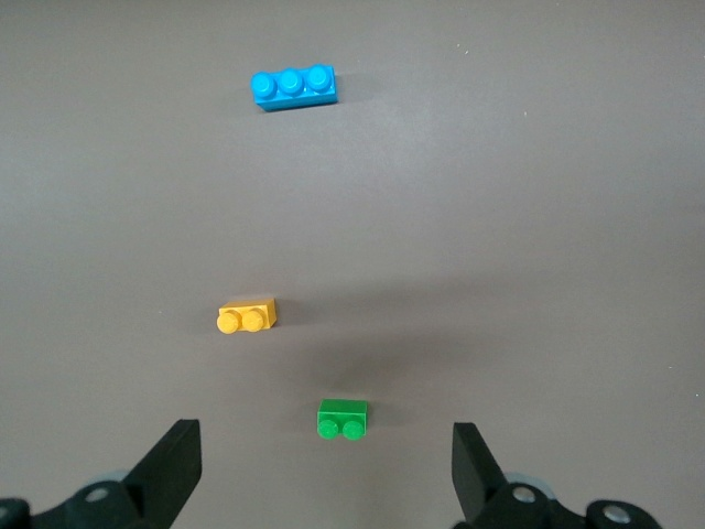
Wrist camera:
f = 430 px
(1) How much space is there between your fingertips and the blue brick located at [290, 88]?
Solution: 16.3 in
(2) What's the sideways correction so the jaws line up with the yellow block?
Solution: left by 4.5 in
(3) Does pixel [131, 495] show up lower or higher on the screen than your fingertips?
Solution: lower
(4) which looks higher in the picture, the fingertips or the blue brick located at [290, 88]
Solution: the blue brick located at [290, 88]
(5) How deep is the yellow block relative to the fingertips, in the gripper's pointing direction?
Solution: 14.0 in
